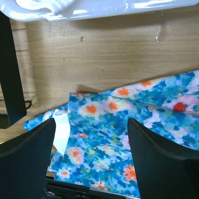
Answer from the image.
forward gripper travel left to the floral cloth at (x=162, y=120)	6cm.
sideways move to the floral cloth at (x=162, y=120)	Right: 11cm.
